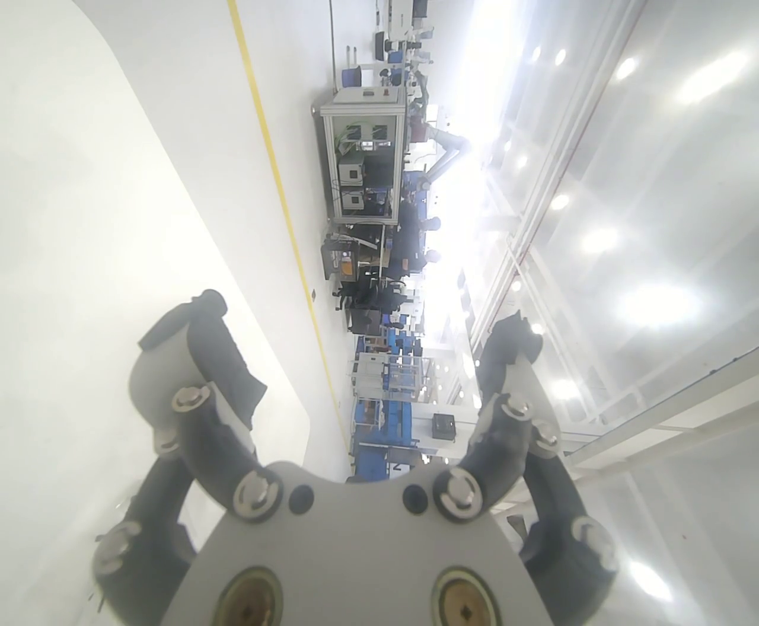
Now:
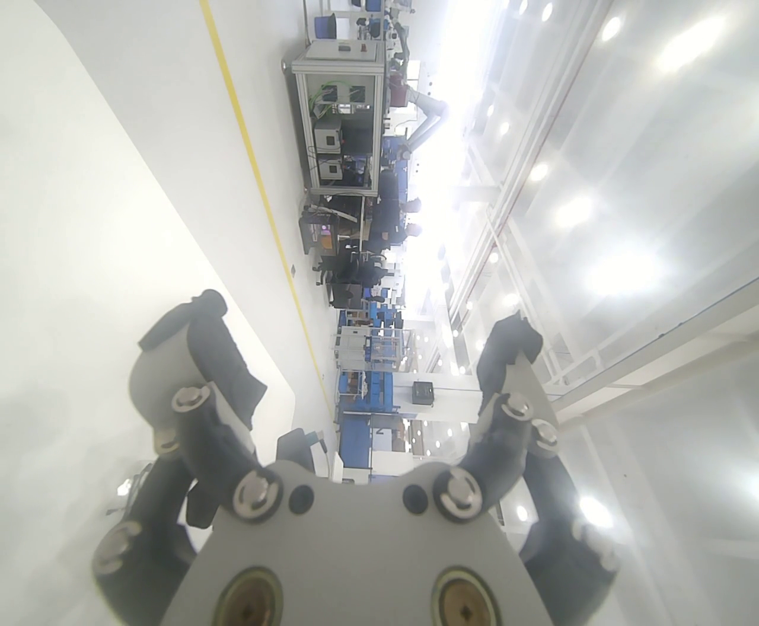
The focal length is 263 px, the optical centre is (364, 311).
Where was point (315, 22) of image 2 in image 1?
[342, 74]
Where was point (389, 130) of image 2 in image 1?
[410, 164]
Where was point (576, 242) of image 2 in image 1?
[604, 271]
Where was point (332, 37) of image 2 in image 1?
[357, 85]
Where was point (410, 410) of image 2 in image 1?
[430, 445]
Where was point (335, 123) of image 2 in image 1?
[358, 158]
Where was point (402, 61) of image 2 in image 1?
[421, 105]
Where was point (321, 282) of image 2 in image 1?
[340, 307]
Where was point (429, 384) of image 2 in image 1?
[450, 417]
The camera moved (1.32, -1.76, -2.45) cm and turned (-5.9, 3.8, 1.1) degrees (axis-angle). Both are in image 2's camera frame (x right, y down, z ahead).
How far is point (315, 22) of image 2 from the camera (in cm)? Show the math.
In image 1: (342, 74)
Lens distortion: small
With the camera's turn undone = (342, 74) rotated by (5.9, -3.8, -1.1) degrees = (316, 18)
Shift in y = 18 - 22 = -4 px, too small to triangulate
Depth by eye ~ 318.9 cm
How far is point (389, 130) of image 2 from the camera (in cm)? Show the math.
In image 1: (410, 164)
Lens distortion: small
With the camera's turn undone = (410, 164) rotated by (5.9, -3.8, -1.1) degrees = (391, 127)
Shift in y = 127 - 130 = -3 px, too small to triangulate
Depth by eye ~ 360.7 cm
